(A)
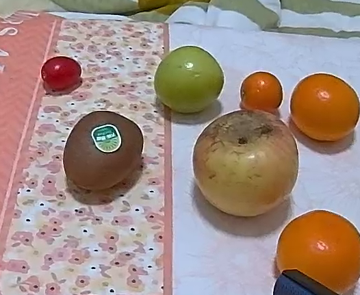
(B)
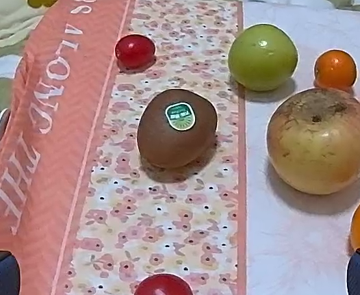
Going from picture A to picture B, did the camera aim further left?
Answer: yes
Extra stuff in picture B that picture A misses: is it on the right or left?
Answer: left
